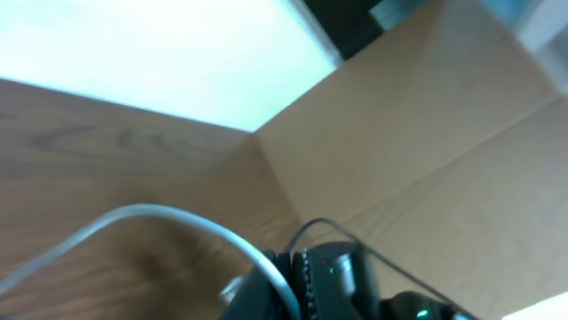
Which one is closer to the lens, the surface at (509, 235) or the surface at (39, 42), in this image?
the surface at (39, 42)

Check which of the surface at (529, 216) and the surface at (316, 241) is farther from the camera.
the surface at (316, 241)

Depth of the surface at (464, 201) from the viewer? In millimeters, please.
~814 mm

